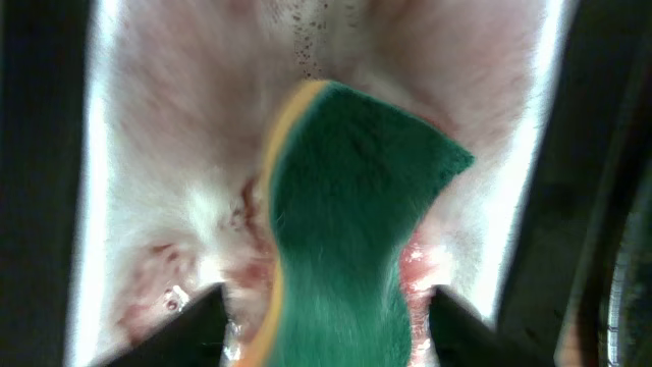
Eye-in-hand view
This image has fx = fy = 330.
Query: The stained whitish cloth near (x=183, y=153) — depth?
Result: It's roughly 4.8 in from the lens.
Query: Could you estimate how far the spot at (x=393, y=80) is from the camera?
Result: The camera is 5.0 in from the spot at (x=393, y=80).
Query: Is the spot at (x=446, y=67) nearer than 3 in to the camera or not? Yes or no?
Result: No.
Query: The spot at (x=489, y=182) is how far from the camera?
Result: It's about 5.3 in away.
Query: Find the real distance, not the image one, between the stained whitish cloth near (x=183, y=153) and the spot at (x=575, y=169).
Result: Just about 6.1 in.
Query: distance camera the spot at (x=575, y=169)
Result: I'd say 5.3 in.
